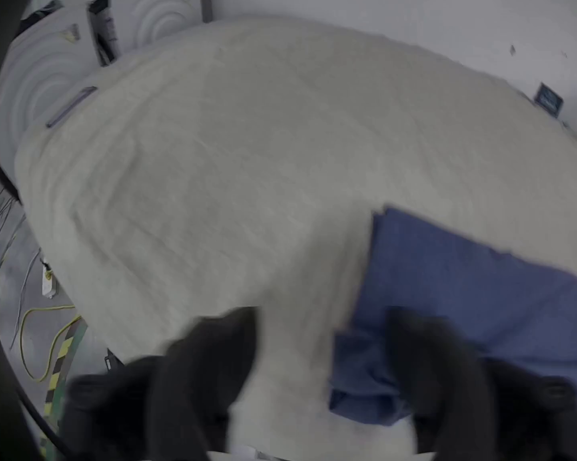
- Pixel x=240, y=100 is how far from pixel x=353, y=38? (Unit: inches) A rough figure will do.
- It's about 22 inches.
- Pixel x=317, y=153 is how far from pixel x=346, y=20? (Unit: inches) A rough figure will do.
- It's about 41 inches.
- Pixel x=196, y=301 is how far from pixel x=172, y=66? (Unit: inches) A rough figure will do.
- It's about 20 inches.
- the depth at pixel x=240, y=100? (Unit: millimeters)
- Around 276 millimeters.
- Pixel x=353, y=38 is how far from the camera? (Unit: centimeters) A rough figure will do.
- It's roughly 51 centimeters from the lens.
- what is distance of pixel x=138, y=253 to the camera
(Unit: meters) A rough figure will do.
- It's roughly 0.17 meters from the lens.
